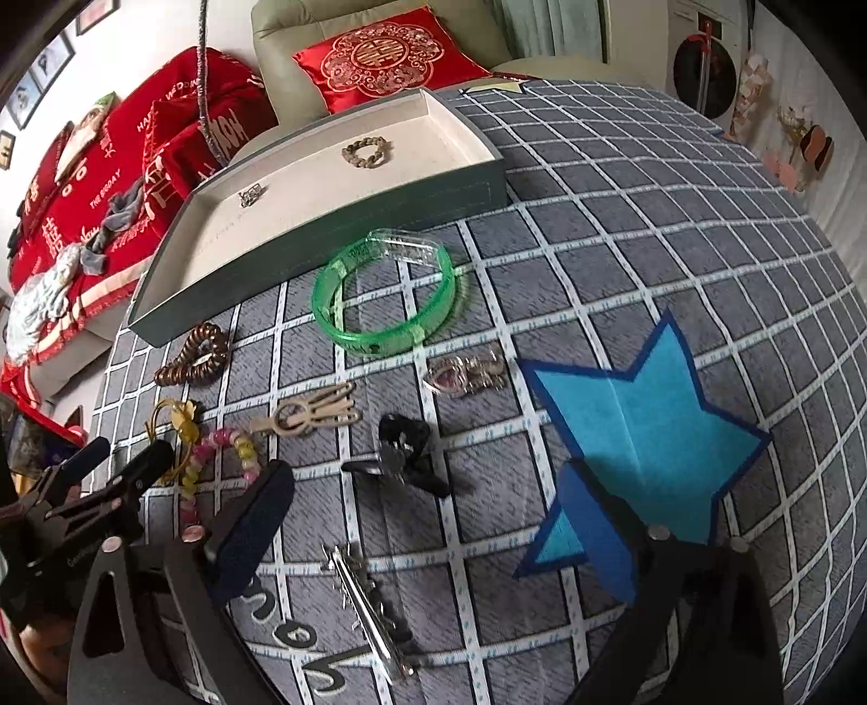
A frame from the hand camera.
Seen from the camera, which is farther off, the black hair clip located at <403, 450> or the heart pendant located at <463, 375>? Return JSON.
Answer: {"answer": "heart pendant"}
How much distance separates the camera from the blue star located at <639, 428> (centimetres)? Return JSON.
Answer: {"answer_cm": 11.4}
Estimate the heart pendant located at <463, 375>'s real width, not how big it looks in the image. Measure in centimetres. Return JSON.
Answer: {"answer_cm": 1.7}
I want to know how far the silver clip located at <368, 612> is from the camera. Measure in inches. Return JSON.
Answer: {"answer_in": 3.9}
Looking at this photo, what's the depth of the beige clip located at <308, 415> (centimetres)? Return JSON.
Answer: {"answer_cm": 14.5}
